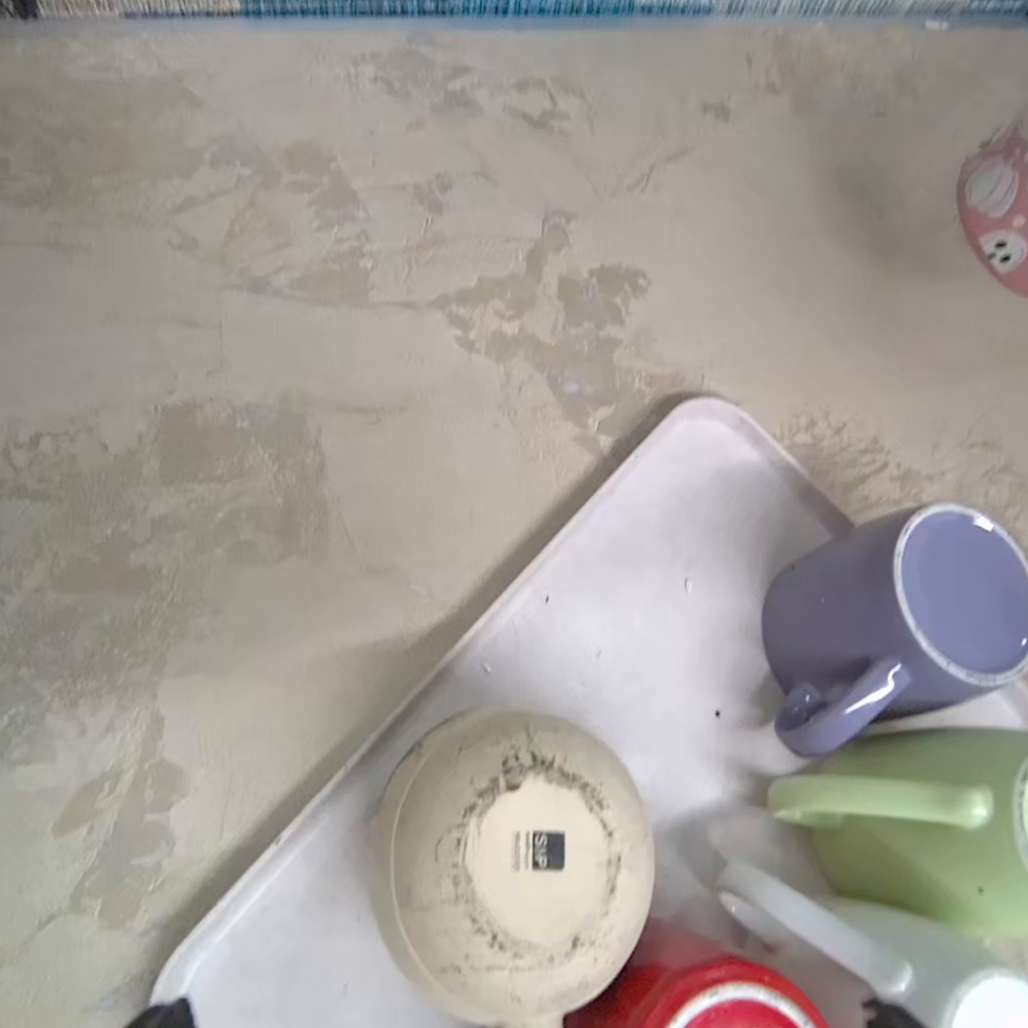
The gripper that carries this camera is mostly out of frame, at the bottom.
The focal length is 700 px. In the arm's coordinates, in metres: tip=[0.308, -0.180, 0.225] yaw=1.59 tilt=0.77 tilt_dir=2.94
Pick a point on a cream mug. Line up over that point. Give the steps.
Cream mug: pixel (508, 828)
Spot straight below the gripper: (432, 877)
Error right in the picture ≈ 0.023 m
Error up in the picture ≈ 0.013 m
Picture right, in the arm's axes = (cos(yaw), sin(yaw)) = (cos(1.59), sin(1.59)) = (-0.019, 1.000)
Picture up, in the arm's axes = (-sin(yaw), cos(yaw)) = (-1.000, -0.019)
Move = error right × picture right + error up × picture up = 0.023 × (-0.019, 1.000) + 0.013 × (-1.000, -0.019) = (-0.013, 0.023) m
Target = tip + move = (0.308, -0.180) + (-0.013, 0.023) = (0.295, -0.157) m
Distance to move = √((-0.013)² + 0.023²) = 0.026 m
Lined up already (within 0.02 m)? 0.026 ≥ 0.02, so no
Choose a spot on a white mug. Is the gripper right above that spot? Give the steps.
White mug: pixel (934, 973)
Spot straight below the gripper: (432, 877)
Error right in the picture ≈ 0.166 m
Error up in the picture ≈ -0.032 m
Picture right, in the arm's axes = (cos(yaw), sin(yaw)) = (cos(1.59), sin(1.59)) = (-0.019, 1.000)
Picture up, in the arm's axes = (-sin(yaw), cos(yaw)) = (-1.000, -0.019)
Move = error right × picture right + error up × picture up = 0.166 × (-0.019, 1.000) + (-0.032) × (-1.000, -0.019) = (0.029, 0.167) m
Target = tip + move = (0.308, -0.180) + (0.029, 0.167) = (0.337, -0.013) m
Distance to move = √(0.029² + 0.167²) = 0.169 m
Lined up (within 0.02 m)? 0.169 ≥ 0.02, so no
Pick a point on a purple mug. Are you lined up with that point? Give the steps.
Purple mug: pixel (906, 611)
Spot straight below the gripper: (432, 877)
Error right in the picture ≈ 0.186 m
Error up in the picture ≈ 0.086 m
Picture right, in the arm's axes = (cos(yaw), sin(yaw)) = (cos(1.59), sin(1.59)) = (-0.019, 1.000)
Picture up, in the arm's axes = (-sin(yaw), cos(yaw)) = (-1.000, -0.019)
Move = error right × picture right + error up × picture up = 0.186 × (-0.019, 1.000) + 0.086 × (-1.000, -0.019) = (-0.090, 0.184) m
Target = tip + move = (0.308, -0.180) + (-0.090, 0.184) = (0.218, 0.004) m
Distance to move = √((-0.090)² + 0.184²) = 0.205 m
Lined up (within 0.02 m)? 0.205 ≥ 0.02, so no
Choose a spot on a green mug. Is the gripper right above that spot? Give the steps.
Green mug: pixel (976, 828)
Spot straight below the gripper: (432, 877)
Error right in the picture ≈ 0.197 m
Error up in the picture ≈ 0.010 m
Picture right, in the arm's axes = (cos(yaw), sin(yaw)) = (cos(1.59), sin(1.59)) = (-0.019, 1.000)
Picture up, in the arm's axes = (-sin(yaw), cos(yaw)) = (-1.000, -0.019)
Move = error right × picture right + error up × picture up = 0.197 × (-0.019, 1.000) + 0.010 × (-1.000, -0.019) = (-0.014, 0.197) m
Target = tip + move = (0.308, -0.180) + (-0.014, 0.197) = (0.294, 0.017) m
Distance to move = √((-0.014)² + 0.197²) = 0.197 m
Lined up (within 0.02 m)? 0.197 ≥ 0.02, so no
